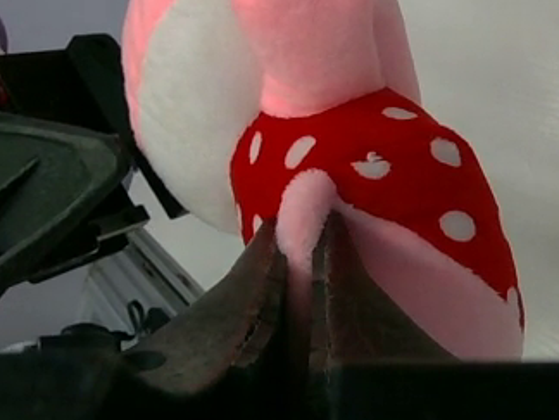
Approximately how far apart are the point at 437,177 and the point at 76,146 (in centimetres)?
12.1

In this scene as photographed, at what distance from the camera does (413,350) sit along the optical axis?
0.255 ft

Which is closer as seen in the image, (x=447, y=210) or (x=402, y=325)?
(x=402, y=325)

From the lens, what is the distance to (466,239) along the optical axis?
0.143m

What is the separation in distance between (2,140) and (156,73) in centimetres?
8.0

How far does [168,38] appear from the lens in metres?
0.174

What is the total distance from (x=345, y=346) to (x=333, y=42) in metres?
0.098

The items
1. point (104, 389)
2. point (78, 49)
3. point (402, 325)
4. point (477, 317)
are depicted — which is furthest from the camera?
point (78, 49)

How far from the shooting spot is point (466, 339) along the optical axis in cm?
14.1

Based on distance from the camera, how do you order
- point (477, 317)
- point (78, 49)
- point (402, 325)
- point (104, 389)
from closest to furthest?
point (104, 389) < point (402, 325) < point (477, 317) < point (78, 49)

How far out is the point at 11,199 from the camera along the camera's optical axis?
238 mm

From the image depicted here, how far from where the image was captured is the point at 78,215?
8.78 inches

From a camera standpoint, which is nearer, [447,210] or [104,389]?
[104,389]

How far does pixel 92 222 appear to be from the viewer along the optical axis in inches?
11.23

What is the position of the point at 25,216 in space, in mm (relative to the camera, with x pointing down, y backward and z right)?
(2, -235, -85)

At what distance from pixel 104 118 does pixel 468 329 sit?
204 millimetres

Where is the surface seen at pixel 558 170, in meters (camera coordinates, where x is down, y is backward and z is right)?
(-0.022, -0.377, 0.159)

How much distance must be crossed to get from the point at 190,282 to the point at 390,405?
675 mm

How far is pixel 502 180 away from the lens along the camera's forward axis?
0.408 metres

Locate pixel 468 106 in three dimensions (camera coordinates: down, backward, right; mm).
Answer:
(-67, -435, 124)

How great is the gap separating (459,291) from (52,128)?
0.468ft

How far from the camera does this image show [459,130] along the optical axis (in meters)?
0.439

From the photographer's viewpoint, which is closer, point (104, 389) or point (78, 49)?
point (104, 389)
